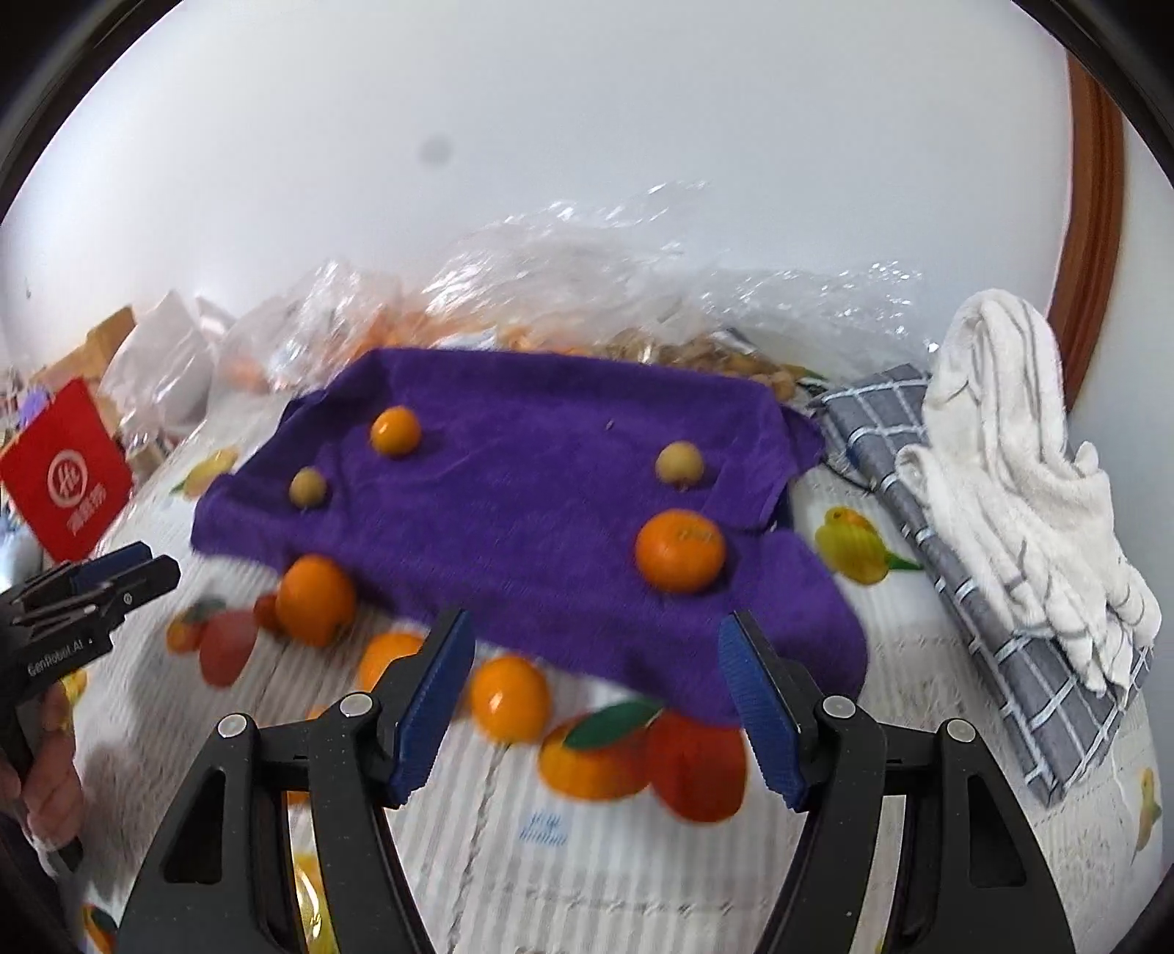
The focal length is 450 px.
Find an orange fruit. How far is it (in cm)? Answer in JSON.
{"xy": [679, 544], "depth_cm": 19.9}
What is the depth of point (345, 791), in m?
0.05
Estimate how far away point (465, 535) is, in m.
0.24
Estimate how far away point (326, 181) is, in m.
0.35
